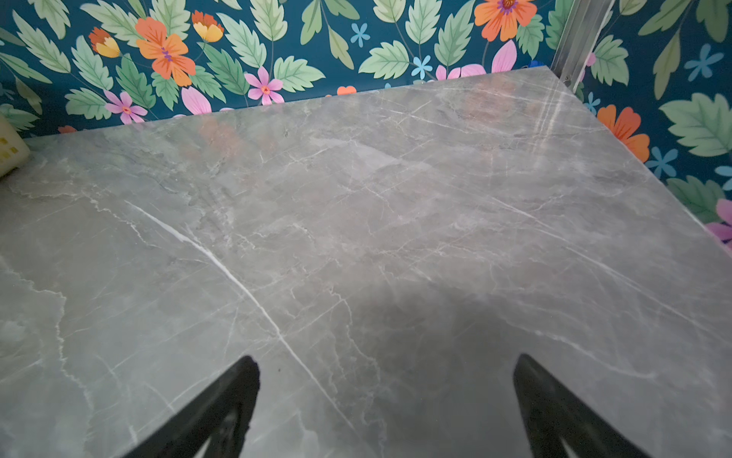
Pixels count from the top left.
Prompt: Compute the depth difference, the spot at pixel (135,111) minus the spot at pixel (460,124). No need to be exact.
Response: ~13 cm

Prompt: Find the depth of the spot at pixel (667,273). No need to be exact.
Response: ~18 cm

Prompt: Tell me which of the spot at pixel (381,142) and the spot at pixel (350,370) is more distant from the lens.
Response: the spot at pixel (381,142)

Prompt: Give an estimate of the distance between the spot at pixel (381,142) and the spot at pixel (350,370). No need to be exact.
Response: ~23 cm

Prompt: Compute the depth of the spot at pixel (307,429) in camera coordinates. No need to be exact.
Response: ~15 cm

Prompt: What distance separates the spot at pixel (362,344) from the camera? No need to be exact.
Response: ~17 cm

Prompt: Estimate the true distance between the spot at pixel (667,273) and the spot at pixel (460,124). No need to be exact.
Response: ~22 cm

